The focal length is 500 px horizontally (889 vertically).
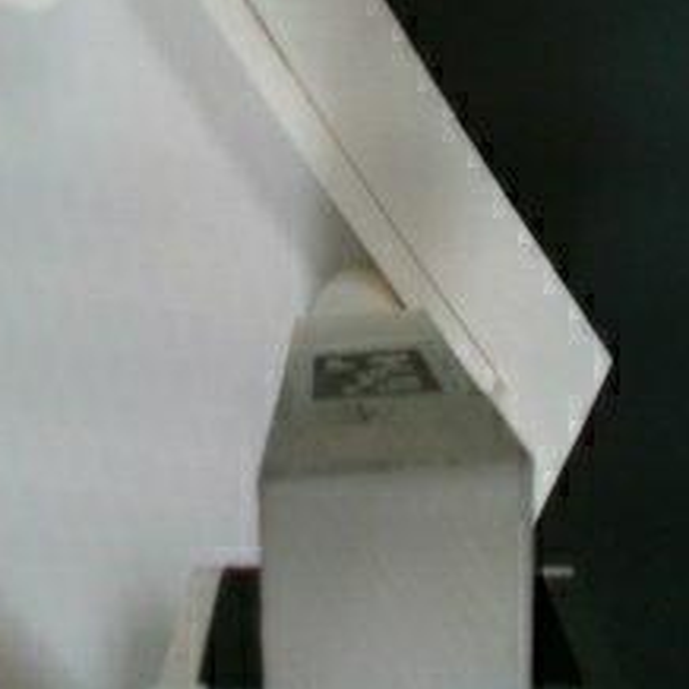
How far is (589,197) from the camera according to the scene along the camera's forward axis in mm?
151

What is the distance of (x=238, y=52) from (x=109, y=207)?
54mm

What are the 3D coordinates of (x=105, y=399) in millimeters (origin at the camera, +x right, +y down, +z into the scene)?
(-73, 10, 154)

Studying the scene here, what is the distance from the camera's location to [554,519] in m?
0.17

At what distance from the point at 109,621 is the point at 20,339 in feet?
0.19

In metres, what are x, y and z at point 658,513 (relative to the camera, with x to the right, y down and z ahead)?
(0.104, 0.032, 0.166)

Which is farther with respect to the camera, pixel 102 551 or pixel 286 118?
pixel 102 551

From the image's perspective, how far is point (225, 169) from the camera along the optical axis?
14.6 centimetres

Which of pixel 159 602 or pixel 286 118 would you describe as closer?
pixel 286 118

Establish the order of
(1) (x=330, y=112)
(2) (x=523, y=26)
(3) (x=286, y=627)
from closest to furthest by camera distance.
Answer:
(3) (x=286, y=627) → (1) (x=330, y=112) → (2) (x=523, y=26)

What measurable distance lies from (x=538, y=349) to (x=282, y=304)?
0.07 m

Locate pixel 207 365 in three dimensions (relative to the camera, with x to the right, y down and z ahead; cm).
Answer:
(-4.2, 0.4, 15.4)

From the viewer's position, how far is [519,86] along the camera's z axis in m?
0.15

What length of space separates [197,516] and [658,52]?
0.529 feet

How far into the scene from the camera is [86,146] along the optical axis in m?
0.14

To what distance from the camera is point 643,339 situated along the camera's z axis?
15.8cm

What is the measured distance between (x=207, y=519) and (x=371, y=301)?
0.07 m

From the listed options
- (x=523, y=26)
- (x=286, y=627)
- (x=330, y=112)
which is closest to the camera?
(x=286, y=627)

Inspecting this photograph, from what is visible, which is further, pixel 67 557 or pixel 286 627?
pixel 67 557

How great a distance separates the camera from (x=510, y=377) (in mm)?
132

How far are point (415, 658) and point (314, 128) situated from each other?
8.0 cm

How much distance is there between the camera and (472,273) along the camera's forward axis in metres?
0.13

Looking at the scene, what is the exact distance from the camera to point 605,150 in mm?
150
